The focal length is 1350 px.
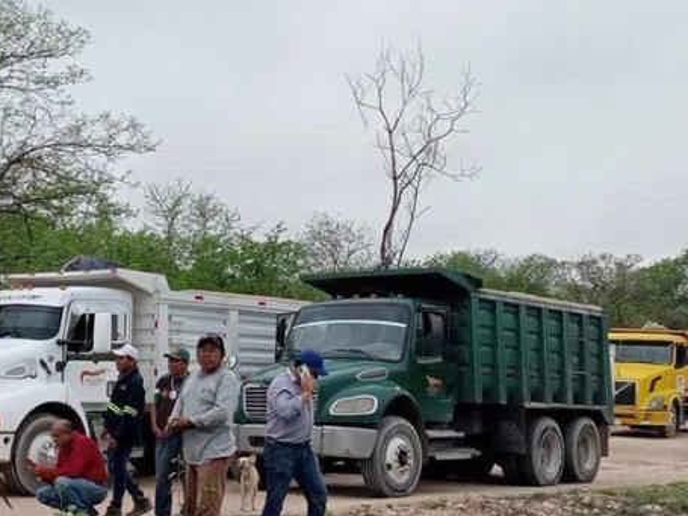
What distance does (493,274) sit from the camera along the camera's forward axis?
66.2 metres

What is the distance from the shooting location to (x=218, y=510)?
33.4ft

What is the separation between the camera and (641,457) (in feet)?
87.1

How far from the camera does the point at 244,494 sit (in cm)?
1377

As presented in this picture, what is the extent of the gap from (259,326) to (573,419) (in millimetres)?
4831

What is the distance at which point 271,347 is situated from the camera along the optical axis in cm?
2021

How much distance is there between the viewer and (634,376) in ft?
109

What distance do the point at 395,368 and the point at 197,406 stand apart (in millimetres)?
6483

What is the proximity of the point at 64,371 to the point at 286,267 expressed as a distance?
15237 mm

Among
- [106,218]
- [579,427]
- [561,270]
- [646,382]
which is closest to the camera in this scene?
[579,427]

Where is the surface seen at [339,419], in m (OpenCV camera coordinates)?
(-0.05, 1.88, 15.62)

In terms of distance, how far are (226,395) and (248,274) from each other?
20586 mm

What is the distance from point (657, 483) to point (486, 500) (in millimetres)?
5369

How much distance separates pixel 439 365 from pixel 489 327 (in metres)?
1.08

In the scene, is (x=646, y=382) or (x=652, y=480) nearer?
(x=652, y=480)

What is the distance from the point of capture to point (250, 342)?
64.8 ft

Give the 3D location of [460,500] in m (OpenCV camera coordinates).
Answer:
(1.32, 2.74, 15.22)

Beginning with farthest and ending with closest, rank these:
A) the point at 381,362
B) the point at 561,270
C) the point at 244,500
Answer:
the point at 561,270 → the point at 381,362 → the point at 244,500

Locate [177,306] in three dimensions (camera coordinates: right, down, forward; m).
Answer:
(-2.26, 0.66, 18.35)

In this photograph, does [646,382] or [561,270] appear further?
[561,270]

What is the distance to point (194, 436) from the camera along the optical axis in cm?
1026

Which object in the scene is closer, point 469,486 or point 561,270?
point 469,486

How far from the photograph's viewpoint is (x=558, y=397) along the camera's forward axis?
19173mm
